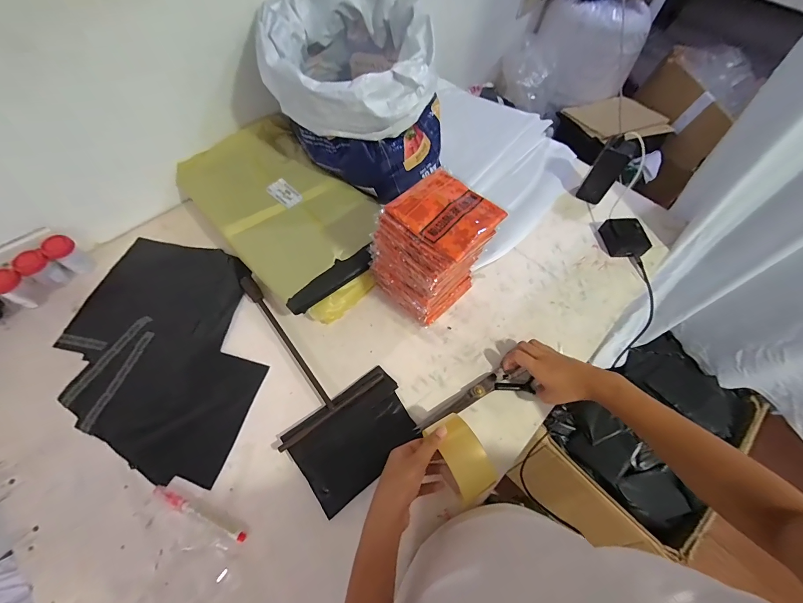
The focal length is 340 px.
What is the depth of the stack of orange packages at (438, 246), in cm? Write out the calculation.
Opposite edges: (467, 186), (392, 299)
Actual span parallel to the image plane: about 22.2 cm
Span in pixels = sqrt((467 - 392)^2 + (299 - 186)^2) = 136 px
Distance = focal length * actual span / span in pixels = 340 * 22.2 / 136 = 55.5 cm
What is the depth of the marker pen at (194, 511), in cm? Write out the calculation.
Opposite edges: (155, 487), (247, 535)
Actual span parallel to the image plane: about 13.7 cm
Span in pixels = sqrt((247 - 155)^2 + (535 - 487)^2) = 104 px
Distance = focal length * actual span / span in pixels = 340 * 13.7 / 104 = 44.8 cm
